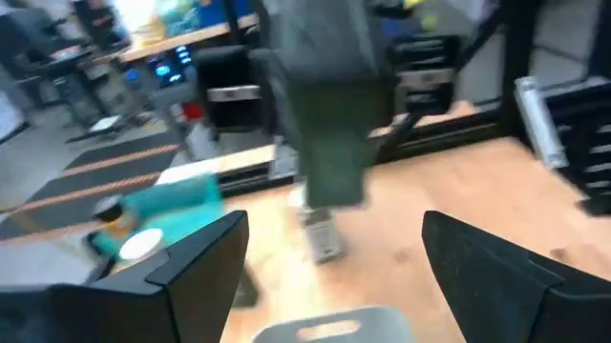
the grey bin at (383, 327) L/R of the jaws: Right
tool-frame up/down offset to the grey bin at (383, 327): Down by 168 mm
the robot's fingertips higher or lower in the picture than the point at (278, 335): Higher
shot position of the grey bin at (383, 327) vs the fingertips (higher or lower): Lower
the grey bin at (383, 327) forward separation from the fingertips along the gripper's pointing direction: 116 mm
